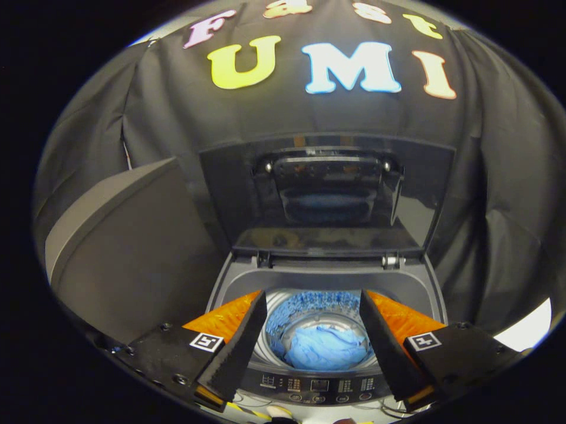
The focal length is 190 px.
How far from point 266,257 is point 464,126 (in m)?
0.905

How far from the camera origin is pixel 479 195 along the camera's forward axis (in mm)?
509

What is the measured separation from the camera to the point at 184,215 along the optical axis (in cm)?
29.7

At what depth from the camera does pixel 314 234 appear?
0.939 ft

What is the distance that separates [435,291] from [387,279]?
8.9cm

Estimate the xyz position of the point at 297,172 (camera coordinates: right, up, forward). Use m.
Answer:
(0.017, 0.055, 0.232)

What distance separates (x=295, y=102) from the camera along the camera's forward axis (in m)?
0.604

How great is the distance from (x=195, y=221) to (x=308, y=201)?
208mm

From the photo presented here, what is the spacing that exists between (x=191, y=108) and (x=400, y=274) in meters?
0.944

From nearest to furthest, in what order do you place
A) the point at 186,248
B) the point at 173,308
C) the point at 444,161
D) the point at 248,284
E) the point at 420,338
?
1. the point at 420,338
2. the point at 444,161
3. the point at 173,308
4. the point at 186,248
5. the point at 248,284

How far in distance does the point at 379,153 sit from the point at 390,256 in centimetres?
19.6

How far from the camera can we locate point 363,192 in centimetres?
22.7

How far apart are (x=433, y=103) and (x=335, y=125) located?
41.4cm

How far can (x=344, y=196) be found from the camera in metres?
0.237

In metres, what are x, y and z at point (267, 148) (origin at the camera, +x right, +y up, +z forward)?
(-0.021, 0.090, 0.226)

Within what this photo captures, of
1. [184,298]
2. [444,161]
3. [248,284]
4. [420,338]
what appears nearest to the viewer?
[420,338]

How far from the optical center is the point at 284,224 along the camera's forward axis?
28.6 cm

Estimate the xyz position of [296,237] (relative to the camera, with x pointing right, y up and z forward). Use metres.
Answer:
(0.020, -0.046, 0.298)

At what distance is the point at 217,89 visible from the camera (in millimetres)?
604

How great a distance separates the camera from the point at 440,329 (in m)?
0.052

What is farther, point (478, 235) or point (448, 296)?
point (448, 296)

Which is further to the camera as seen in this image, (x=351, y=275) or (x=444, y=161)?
(x=351, y=275)

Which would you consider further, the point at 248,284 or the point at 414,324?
the point at 248,284
